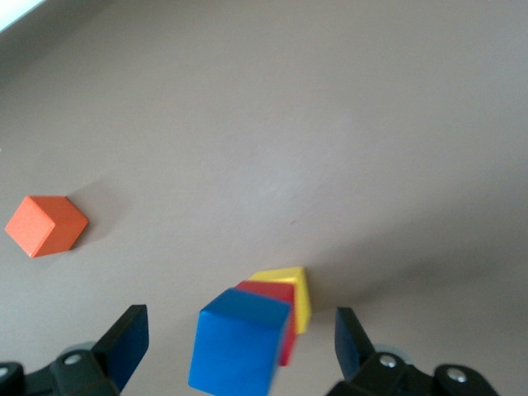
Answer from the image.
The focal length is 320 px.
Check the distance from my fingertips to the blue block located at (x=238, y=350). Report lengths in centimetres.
1.8 centimetres
